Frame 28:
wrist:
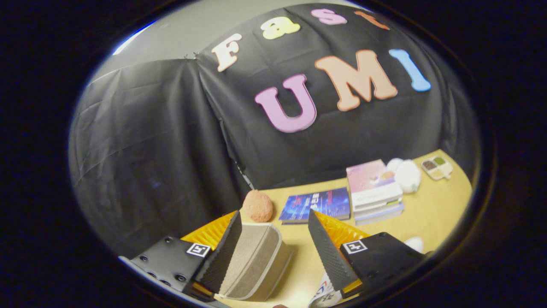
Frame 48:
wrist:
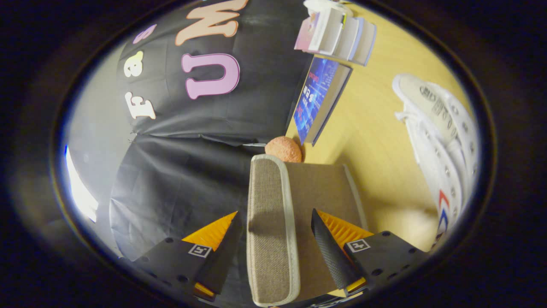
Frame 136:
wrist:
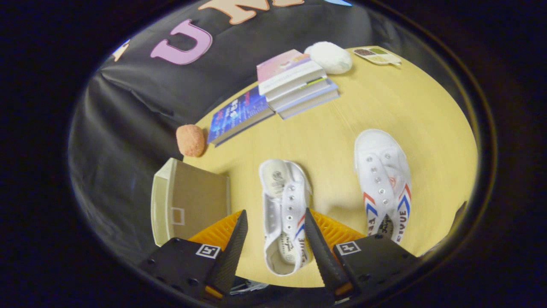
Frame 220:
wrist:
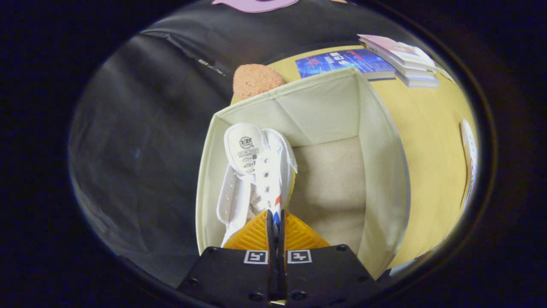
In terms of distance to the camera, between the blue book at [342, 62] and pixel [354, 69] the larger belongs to the blue book at [342, 62].
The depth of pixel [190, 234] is 40 cm.
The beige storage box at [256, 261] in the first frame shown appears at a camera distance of 22 cm.
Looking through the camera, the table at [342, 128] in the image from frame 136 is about 26 cm away.
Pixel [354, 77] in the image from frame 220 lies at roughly 9 cm from the camera.
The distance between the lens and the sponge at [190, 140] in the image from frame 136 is 46 cm.
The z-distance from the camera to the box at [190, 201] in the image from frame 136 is 25 cm.
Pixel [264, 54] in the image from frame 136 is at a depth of 46 cm.
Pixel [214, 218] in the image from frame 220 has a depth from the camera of 15 cm.
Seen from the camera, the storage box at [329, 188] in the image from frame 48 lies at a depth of 20 cm.
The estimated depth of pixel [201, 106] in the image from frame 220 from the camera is 48 cm.
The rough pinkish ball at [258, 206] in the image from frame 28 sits 53 cm from the camera.
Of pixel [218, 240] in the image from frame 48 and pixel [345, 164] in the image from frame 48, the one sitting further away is pixel [345, 164] in the image from frame 48.
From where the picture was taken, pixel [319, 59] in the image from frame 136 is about 27 cm away.
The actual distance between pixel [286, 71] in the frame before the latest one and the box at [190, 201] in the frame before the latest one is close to 41 cm.
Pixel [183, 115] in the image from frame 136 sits 71 cm from the camera.
